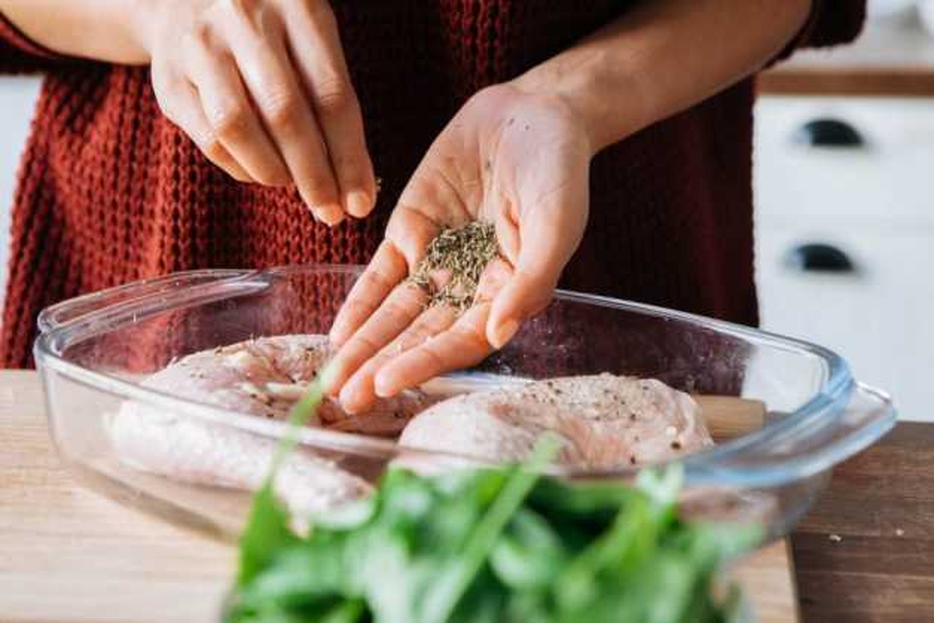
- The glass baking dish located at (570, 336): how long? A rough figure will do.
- I'd guess 36cm.
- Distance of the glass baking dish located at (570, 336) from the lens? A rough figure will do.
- Maybe 86cm.
